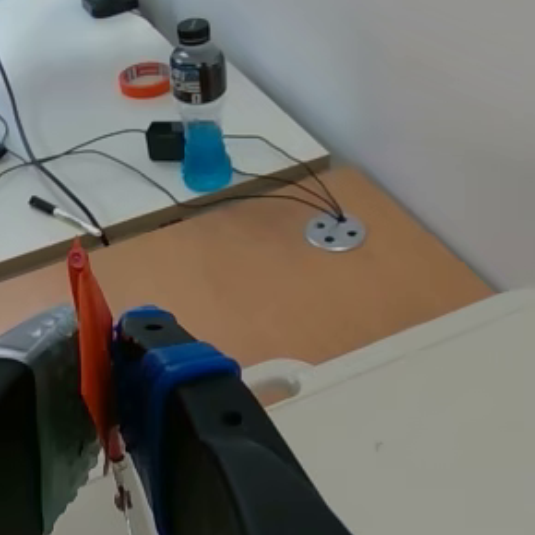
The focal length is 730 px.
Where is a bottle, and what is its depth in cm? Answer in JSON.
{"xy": [196, 63], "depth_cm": 86.2}
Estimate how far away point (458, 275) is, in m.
0.84
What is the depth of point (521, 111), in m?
0.69
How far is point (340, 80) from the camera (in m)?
0.97
